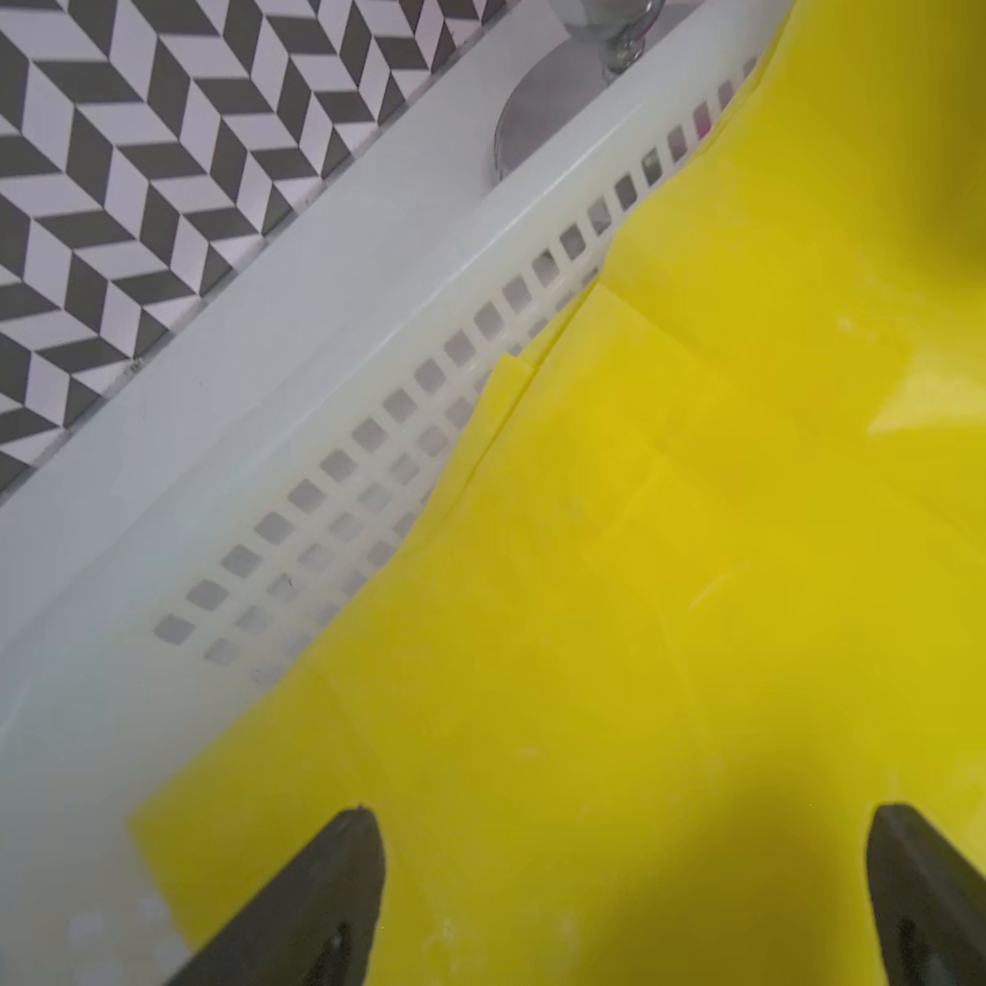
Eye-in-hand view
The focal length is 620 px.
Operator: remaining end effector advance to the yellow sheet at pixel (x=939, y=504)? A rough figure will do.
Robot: 5 cm.
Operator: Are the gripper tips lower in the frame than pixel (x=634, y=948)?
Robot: No.
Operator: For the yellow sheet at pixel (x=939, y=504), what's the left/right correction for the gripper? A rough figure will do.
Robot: Right 8 cm.
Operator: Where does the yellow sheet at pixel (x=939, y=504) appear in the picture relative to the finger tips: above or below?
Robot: Above.
